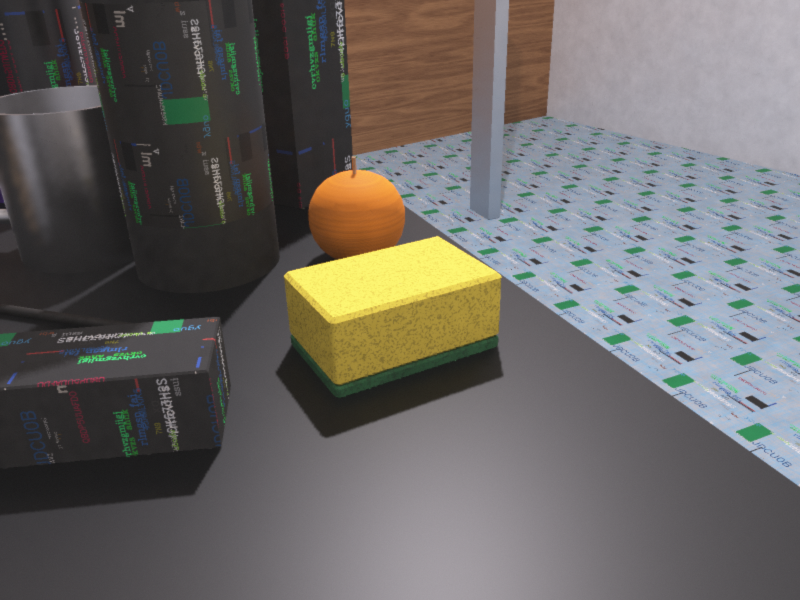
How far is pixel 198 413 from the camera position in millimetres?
273

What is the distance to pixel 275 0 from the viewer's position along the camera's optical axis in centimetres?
46.6

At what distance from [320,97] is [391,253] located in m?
0.216

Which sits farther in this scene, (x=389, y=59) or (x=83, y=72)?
(x=389, y=59)

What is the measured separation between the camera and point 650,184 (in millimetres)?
3215

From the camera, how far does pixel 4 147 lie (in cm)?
40.5

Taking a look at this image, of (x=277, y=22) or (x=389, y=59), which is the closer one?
(x=277, y=22)

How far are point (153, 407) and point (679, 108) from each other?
3912 mm

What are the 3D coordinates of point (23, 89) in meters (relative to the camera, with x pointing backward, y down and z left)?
(-0.511, -0.153, 0.273)

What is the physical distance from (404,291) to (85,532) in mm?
156

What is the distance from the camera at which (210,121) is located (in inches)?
14.56

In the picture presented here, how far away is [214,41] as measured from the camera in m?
0.357

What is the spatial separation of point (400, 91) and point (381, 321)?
366.4 centimetres

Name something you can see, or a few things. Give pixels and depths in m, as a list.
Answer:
- sponge (391,313): 0.305 m

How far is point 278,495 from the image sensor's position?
25.7cm

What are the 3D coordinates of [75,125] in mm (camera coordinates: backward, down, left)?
(-403, -100, 185)

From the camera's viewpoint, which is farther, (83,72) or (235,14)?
(83,72)

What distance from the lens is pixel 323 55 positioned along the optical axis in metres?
0.512
